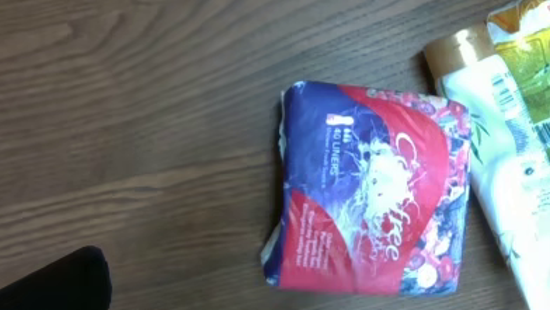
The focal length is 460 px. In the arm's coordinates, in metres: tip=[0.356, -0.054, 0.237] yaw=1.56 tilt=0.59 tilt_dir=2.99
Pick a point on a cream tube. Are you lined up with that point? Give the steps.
Cream tube: pixel (512, 176)
Going straight down, the gripper lands at: (308, 206)
Gap right in the picture ≈ 0.140 m
Gap up in the picture ≈ 0.020 m
Picture right, in the arm's axes = (cos(yaw), sin(yaw)) = (cos(1.56), sin(1.56)) = (0.011, 1.000)
Picture up, in the arm's axes = (-sin(yaw), cos(yaw)) = (-1.000, 0.011)
Move = gap right · picture right + gap up · picture up = 0.140 · (0.011, 1.000) + 0.020 · (-1.000, 0.011) = (-0.018, 0.140) m
Target = tip + move = (0.356, -0.054) + (-0.018, 0.140) = (0.338, 0.086) m
Distance to move = √((-0.018)² + 0.140²) = 0.141 m
Lined up (within 0.02 m)? 0.141 ≥ 0.02, so no
